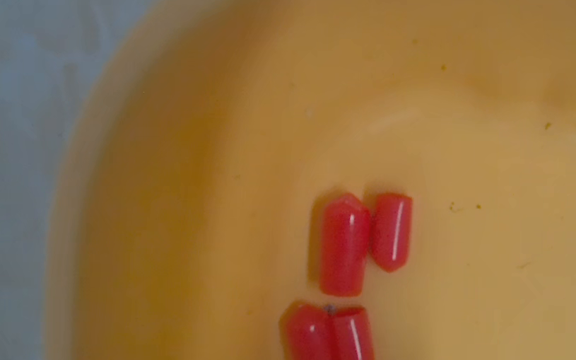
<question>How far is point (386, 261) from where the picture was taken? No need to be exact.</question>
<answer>I'd estimate 5 in.</answer>
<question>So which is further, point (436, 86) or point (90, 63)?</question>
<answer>Point (90, 63) is more distant.</answer>
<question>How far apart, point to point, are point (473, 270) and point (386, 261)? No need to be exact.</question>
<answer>1 in or so.</answer>
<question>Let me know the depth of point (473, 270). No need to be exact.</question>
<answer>Roughly 4 in.</answer>
